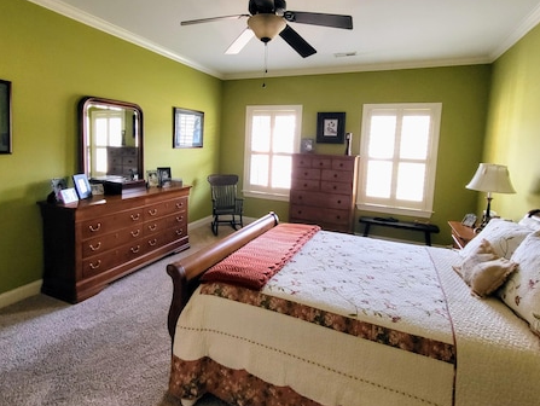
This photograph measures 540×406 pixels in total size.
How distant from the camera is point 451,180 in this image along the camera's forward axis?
13.2 feet

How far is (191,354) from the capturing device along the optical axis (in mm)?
1632

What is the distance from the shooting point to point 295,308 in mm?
1505

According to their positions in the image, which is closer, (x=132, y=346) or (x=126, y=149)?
(x=132, y=346)

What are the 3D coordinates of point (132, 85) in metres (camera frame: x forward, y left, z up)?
(3.22, 1.66, 1.43)

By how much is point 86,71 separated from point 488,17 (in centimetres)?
386

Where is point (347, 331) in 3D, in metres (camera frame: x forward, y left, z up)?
(1.42, -0.35, -0.57)

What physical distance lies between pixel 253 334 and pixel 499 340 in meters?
1.06

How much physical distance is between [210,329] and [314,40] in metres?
3.05

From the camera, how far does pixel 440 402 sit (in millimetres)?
1279

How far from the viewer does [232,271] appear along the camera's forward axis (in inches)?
66.2

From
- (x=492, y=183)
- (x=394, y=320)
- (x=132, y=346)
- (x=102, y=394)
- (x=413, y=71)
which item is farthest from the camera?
(x=413, y=71)

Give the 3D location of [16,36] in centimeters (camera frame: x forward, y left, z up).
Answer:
(213, 210, 138)

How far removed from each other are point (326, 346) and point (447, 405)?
0.49m

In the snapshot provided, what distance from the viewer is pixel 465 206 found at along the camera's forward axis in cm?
402

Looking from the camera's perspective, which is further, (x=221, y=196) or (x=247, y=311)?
(x=221, y=196)

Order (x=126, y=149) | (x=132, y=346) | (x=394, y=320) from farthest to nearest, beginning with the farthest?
(x=126, y=149) > (x=132, y=346) > (x=394, y=320)

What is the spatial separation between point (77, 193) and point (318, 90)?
3557 mm

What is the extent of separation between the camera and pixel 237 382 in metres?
1.62

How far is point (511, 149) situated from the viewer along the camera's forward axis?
290cm

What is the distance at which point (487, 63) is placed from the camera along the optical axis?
360 cm

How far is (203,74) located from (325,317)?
4.18 m

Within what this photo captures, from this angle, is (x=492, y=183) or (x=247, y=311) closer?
(x=247, y=311)
